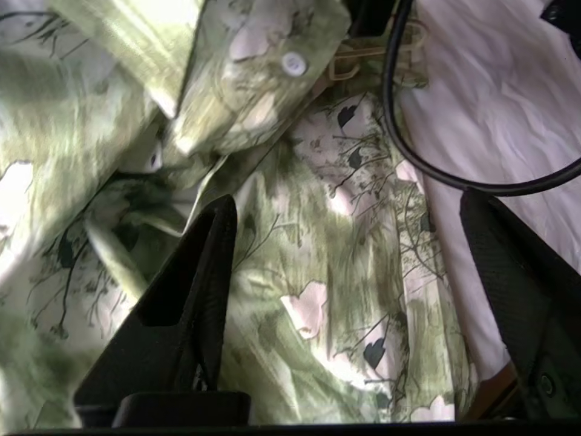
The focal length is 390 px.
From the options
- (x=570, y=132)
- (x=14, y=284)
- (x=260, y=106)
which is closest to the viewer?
(x=260, y=106)

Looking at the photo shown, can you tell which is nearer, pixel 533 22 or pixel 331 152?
pixel 331 152

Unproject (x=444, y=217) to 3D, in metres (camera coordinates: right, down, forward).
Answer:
(0.151, -0.001, 0.374)

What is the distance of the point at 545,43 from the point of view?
1.550 ft

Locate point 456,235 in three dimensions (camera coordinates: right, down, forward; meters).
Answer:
(0.163, 0.017, 0.372)

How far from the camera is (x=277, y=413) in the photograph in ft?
0.940

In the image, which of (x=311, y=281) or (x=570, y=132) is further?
(x=570, y=132)

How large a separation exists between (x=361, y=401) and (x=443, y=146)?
10.20 inches

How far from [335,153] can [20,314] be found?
26.3 cm

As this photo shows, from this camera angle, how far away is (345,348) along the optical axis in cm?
29.4

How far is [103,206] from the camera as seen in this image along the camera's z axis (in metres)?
0.264

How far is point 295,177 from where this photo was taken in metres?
0.325

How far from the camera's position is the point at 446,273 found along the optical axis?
34.2 centimetres

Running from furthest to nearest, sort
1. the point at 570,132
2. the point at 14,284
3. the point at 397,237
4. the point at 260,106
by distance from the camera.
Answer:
the point at 570,132 > the point at 397,237 > the point at 14,284 > the point at 260,106

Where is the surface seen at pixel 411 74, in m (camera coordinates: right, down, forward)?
(0.124, -0.148, 0.394)

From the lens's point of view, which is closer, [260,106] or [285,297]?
[260,106]

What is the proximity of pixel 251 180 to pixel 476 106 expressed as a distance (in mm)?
277

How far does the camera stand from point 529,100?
0.441 metres

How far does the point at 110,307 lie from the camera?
0.862 ft

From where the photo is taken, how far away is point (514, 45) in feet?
1.489

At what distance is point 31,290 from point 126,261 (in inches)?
2.86

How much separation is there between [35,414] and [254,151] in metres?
0.221

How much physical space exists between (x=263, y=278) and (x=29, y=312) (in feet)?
0.506
